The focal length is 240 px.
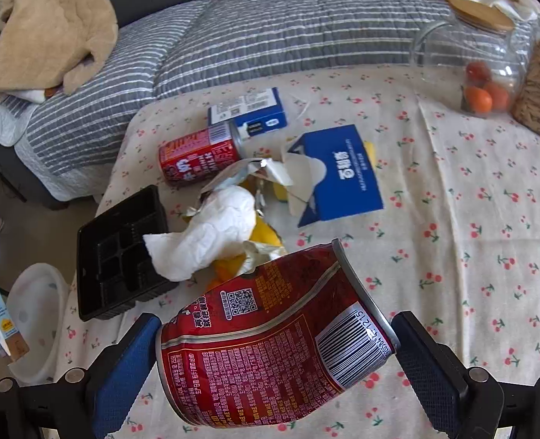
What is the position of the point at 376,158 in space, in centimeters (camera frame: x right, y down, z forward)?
(10.7, -6.2, 27.0)

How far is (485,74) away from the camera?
8.83 inches

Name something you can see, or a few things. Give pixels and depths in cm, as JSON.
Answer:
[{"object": "dented red can", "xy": [274, 341], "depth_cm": 8.9}, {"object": "small blue box", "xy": [250, 112], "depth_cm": 31.5}, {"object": "black plastic tray", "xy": [122, 252], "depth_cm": 25.0}, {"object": "torn blue box", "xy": [339, 174], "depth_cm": 20.8}, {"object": "cherry-print tablecloth", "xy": [470, 240], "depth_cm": 19.9}]

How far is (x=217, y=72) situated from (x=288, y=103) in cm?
15.8

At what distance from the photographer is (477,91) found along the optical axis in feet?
0.80

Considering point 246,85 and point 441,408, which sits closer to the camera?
point 441,408

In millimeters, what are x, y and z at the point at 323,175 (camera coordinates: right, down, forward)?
(40, -33, 211)

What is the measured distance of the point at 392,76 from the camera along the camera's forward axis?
32.6 cm

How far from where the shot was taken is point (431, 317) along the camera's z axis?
180 millimetres

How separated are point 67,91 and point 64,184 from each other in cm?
31.2

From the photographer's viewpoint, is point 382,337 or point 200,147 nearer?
point 382,337

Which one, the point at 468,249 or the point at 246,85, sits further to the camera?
the point at 246,85

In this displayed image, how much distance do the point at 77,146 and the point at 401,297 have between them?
0.70 meters

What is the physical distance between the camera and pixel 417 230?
22.0cm

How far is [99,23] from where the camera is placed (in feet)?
1.68

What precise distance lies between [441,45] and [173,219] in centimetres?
35.2

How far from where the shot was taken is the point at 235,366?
0.282ft

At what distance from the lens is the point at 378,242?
226 millimetres
